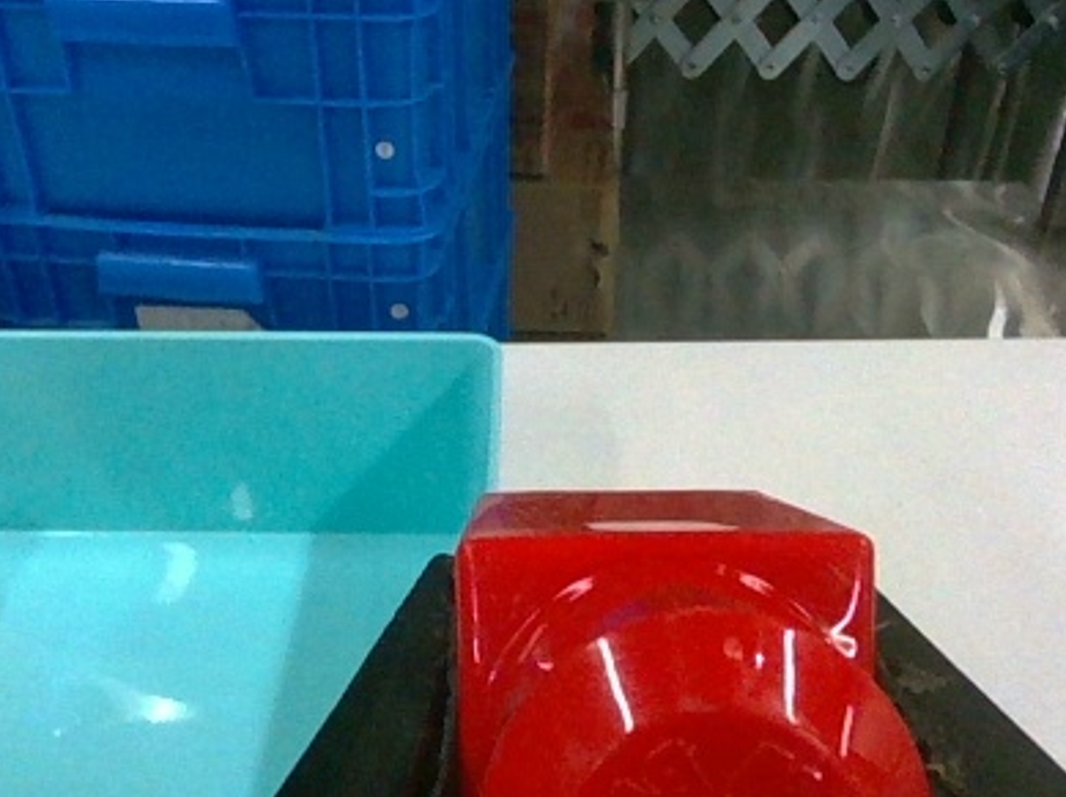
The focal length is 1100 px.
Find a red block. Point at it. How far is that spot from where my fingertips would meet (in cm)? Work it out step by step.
Where the fingertips would meet: pixel (627, 617), depth ≈ 10.1 cm
Red block: pixel (664, 743), depth ≈ 6.4 cm
Ahead = object depth - fingertip depth = 6.4 - 10.1 = -3.7 cm
Right of the fingertips ≈ -0.1 cm
Down from the fingertips ≈ -0.1 cm
Distance = √(ahead² + right² + down²) = √((-3.7)² + (-0.1)² + (-0.1)²) = 3.7 cm
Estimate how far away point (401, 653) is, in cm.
8.1
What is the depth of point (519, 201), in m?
1.083
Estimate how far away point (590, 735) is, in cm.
6.6
